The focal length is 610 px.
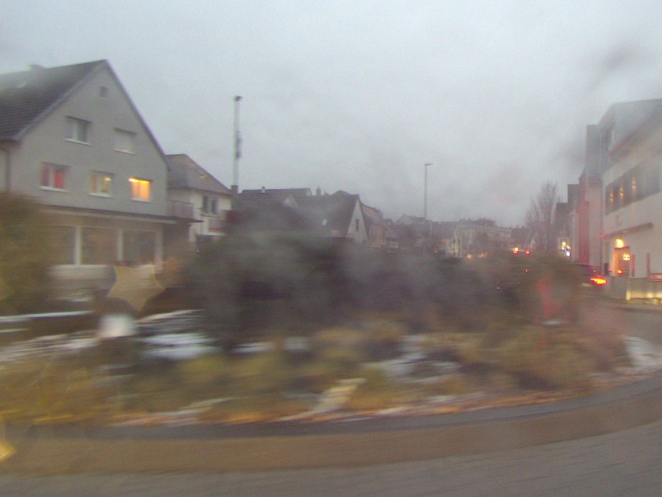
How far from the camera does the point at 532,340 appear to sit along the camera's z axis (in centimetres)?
641

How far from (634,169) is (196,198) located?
30.9m

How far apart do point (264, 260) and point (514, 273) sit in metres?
6.50

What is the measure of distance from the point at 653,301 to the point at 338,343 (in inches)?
853

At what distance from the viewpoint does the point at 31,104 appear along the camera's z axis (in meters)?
35.4

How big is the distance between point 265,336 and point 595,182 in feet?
136

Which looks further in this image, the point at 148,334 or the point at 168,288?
the point at 168,288

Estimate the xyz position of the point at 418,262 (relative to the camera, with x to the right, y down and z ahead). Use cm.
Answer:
(133, 20, 916)

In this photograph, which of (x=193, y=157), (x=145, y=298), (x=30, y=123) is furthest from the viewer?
(x=193, y=157)

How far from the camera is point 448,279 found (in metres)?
9.12

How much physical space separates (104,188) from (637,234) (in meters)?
30.5

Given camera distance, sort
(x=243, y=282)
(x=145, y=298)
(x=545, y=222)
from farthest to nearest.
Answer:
(x=545, y=222)
(x=145, y=298)
(x=243, y=282)

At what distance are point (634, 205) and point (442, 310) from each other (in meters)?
25.2

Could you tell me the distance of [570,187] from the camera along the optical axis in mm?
42563

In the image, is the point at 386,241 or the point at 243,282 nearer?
the point at 243,282

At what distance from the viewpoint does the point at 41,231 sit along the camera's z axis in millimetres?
8912

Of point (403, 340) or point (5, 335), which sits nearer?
point (403, 340)

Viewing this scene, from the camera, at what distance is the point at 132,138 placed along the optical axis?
40.8 m

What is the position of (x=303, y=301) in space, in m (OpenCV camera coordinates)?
(-0.22, 0.44, 5.31)

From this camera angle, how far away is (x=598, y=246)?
37.5 m

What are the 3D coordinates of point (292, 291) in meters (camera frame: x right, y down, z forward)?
(-0.31, 0.35, 5.24)

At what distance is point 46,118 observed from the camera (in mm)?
35454

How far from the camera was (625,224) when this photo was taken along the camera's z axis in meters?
30.1
